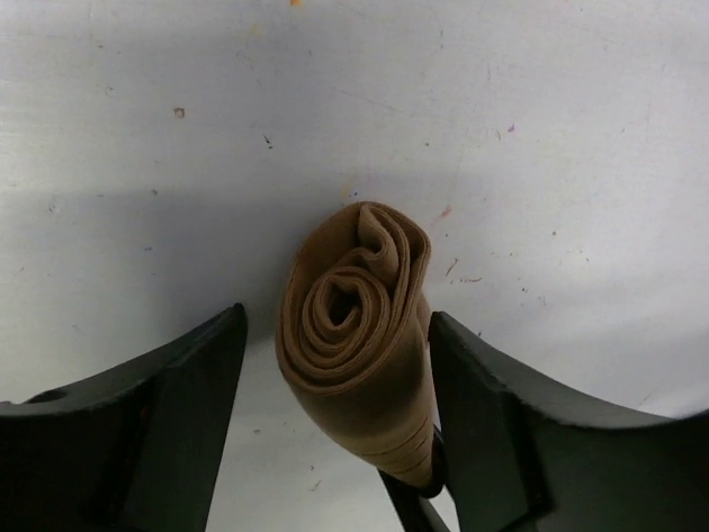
I'm wondering how far point (144,179) is from the tan-brown sock at (357,321). No need to be exact.
7 centimeters.

is point (144,179) more distant from the lens than point (142,463)
Yes.

Of point (509,381) and point (259,24), which sits deeper in the scene?
Point (259,24).

